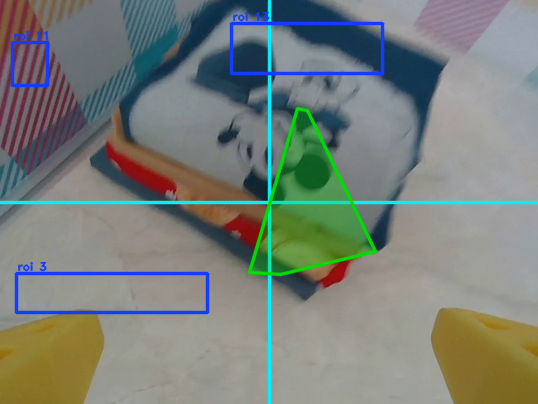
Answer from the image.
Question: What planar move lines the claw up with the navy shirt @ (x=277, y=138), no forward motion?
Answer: Right by 8 mm / up by 16 mm

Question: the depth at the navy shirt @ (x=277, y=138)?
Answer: 215 mm

